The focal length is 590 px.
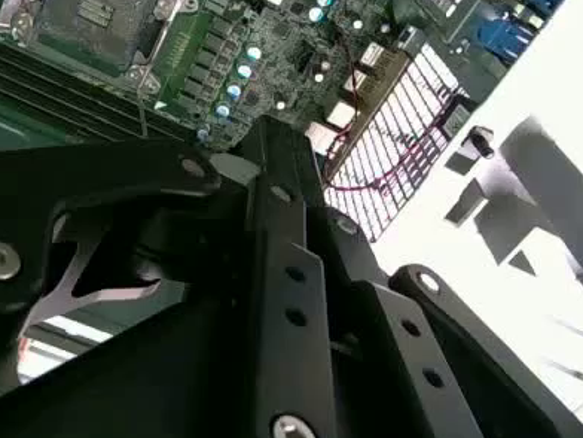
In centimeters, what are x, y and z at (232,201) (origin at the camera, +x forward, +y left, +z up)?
(12.2, 1.2, 0.4)

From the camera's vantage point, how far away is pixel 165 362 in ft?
0.253

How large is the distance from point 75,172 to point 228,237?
0.106ft

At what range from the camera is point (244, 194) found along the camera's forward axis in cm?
12.7

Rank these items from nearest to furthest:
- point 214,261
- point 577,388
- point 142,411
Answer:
point 142,411, point 214,261, point 577,388

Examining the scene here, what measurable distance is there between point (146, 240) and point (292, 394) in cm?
4.9

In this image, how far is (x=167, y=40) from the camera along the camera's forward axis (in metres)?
0.336

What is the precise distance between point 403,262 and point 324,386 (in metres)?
0.172

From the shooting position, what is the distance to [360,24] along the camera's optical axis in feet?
1.075

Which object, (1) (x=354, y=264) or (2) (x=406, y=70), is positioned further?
(2) (x=406, y=70)

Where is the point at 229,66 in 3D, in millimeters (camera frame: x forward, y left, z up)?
(348, 37, 91)

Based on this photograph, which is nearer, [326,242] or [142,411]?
[142,411]

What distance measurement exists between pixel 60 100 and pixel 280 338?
12.55 inches

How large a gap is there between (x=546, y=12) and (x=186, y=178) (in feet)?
0.532

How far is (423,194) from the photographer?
22.7cm

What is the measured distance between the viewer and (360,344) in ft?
0.330

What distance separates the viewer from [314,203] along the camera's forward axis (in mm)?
139

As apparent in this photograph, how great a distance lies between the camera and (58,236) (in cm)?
9.0

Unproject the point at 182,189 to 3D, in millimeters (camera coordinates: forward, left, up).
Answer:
(110, 21, 5)

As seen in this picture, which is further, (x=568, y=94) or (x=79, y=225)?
(x=568, y=94)

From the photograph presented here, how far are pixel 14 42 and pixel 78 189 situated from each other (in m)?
0.289

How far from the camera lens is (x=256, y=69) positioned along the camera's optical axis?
35.1 centimetres

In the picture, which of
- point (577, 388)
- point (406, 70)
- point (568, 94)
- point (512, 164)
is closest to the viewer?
point (406, 70)
